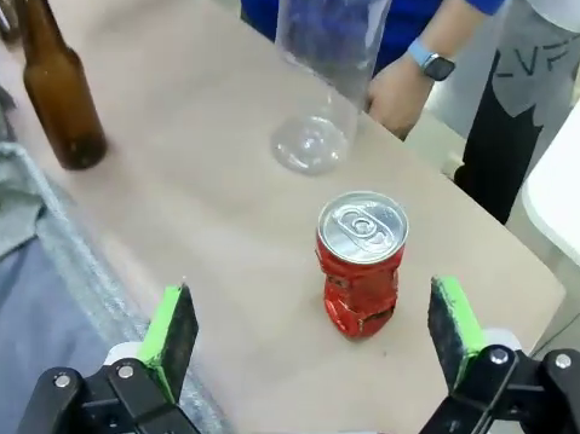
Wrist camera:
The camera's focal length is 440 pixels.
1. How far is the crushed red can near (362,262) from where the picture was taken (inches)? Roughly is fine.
Approximately 9 inches
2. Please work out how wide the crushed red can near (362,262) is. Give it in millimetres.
Approximately 46 millimetres
